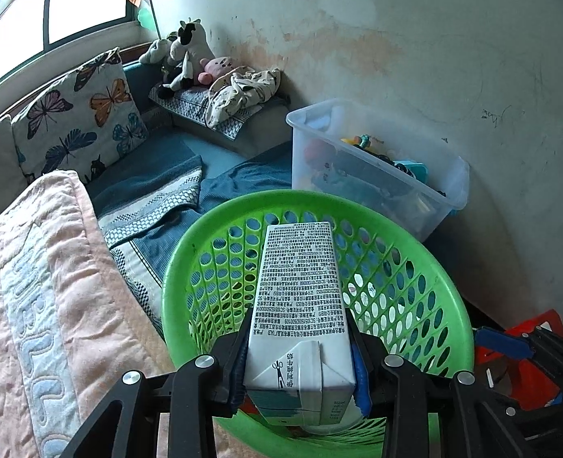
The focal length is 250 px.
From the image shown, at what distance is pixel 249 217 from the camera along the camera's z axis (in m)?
0.251

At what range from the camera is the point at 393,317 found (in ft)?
0.917

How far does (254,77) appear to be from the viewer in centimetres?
81.1

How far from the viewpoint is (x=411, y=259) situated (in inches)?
10.16

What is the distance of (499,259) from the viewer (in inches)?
23.91

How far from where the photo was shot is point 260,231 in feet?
0.878

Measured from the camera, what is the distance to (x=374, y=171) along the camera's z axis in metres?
0.482

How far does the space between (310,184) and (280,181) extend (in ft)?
0.555

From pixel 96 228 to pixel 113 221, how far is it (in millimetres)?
492

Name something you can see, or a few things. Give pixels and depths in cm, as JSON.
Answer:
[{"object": "milk carton", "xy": [298, 301], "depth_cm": 10.6}]

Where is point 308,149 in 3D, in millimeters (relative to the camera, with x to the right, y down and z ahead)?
(60, -186, 563)

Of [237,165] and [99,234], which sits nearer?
[99,234]

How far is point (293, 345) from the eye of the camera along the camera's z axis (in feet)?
0.285

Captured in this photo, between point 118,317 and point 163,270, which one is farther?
point 163,270

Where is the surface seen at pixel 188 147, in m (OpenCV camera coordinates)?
(-0.370, -0.330, 0.913)

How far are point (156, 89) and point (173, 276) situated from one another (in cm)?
116.1

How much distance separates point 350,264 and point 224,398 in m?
0.272

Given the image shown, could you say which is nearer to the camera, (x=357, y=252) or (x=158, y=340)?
(x=158, y=340)
